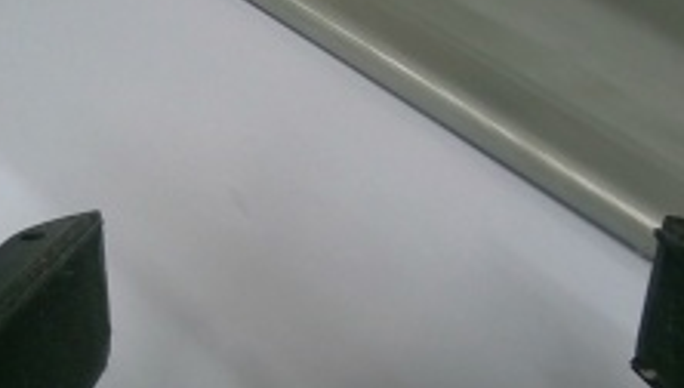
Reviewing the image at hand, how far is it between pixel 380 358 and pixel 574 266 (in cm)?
5.2

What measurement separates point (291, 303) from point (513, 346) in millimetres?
47

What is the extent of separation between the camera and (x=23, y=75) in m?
0.170

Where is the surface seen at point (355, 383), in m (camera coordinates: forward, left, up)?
(0.130, -0.003, -0.037)

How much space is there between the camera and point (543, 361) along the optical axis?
0.452 ft

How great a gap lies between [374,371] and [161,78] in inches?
3.74

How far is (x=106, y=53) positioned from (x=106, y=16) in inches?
0.62

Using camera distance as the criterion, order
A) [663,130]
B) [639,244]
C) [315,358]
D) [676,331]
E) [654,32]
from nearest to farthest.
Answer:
[676,331] → [315,358] → [639,244] → [663,130] → [654,32]

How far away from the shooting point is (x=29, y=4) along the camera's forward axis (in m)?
0.187

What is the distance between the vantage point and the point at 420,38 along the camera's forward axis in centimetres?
19.2

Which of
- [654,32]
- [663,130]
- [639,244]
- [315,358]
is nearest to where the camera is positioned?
[315,358]

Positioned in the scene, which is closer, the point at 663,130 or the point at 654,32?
the point at 663,130

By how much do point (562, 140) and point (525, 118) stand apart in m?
0.011

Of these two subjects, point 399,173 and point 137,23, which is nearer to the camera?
point 399,173

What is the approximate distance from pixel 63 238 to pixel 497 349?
91 mm

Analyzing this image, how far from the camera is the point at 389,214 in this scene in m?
0.157

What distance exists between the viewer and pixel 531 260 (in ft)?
0.503

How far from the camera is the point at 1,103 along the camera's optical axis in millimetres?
164

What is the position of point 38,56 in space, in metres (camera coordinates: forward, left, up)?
(0.175, 0.081, 0.036)

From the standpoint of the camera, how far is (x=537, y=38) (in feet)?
0.654

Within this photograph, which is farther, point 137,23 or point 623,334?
point 137,23

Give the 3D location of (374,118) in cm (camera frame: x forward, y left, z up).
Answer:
(17.5, -0.8, 1.9)

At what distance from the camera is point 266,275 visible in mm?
143
